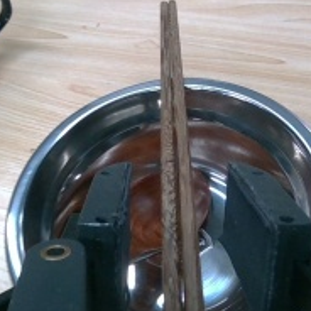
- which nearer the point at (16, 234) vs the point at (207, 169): the point at (16, 234)
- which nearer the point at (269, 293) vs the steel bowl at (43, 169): the point at (269, 293)
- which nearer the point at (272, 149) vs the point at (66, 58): the point at (272, 149)
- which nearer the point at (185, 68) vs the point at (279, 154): the point at (279, 154)
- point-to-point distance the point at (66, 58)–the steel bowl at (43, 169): 15.3 centimetres
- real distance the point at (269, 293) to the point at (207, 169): 11.9 centimetres
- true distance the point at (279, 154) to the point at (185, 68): 12.3 centimetres
